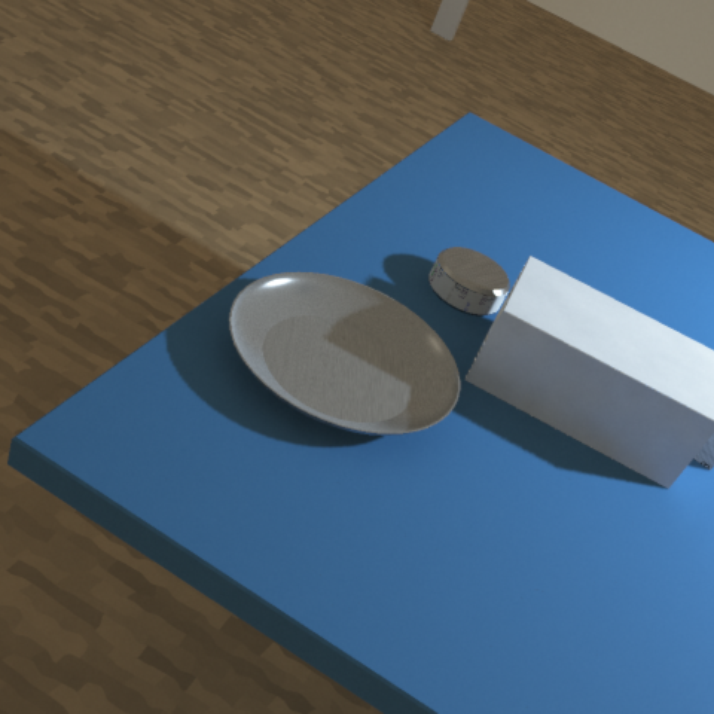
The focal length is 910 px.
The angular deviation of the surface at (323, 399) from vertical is 90 degrees.
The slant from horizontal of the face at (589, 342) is 0 degrees.
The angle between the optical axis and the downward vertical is 55 degrees.
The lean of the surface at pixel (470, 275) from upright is 89 degrees.
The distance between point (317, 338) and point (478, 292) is 20 cm.
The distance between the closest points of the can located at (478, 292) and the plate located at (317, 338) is 9 cm.
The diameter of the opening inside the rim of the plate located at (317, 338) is 21 cm.
